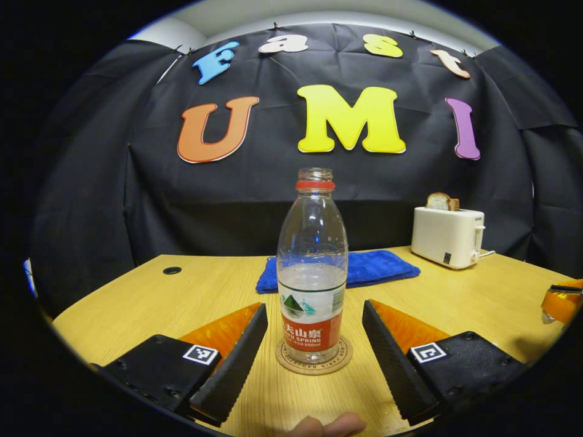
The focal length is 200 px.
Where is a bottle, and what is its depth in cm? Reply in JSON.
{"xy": [311, 265], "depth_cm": 13.1}
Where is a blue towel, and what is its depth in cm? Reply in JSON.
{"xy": [377, 266], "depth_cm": 38.3}
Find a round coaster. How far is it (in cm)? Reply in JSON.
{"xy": [303, 368], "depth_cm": 13.8}
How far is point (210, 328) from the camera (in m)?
0.09
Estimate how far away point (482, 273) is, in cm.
32.1
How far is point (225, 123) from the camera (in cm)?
49.6
